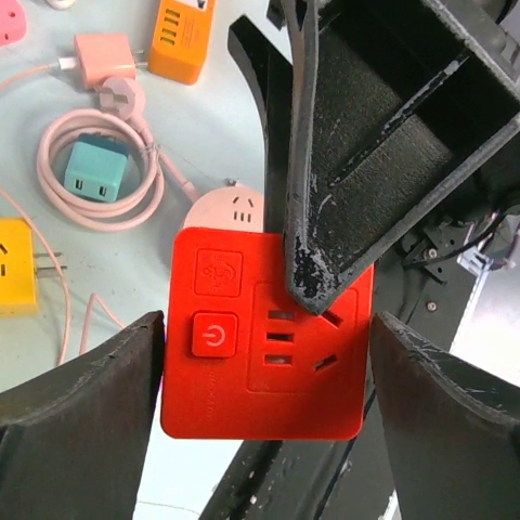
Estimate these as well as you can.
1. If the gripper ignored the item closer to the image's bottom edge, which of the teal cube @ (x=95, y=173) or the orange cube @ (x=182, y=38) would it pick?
The orange cube.
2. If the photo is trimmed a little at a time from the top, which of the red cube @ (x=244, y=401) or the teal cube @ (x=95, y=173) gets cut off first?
The teal cube.
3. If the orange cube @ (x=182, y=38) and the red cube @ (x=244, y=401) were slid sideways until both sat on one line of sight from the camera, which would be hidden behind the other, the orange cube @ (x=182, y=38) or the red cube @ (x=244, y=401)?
The orange cube.
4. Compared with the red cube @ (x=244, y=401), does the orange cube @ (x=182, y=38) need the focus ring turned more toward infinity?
Yes.
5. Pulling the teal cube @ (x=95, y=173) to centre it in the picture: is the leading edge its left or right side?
Right.
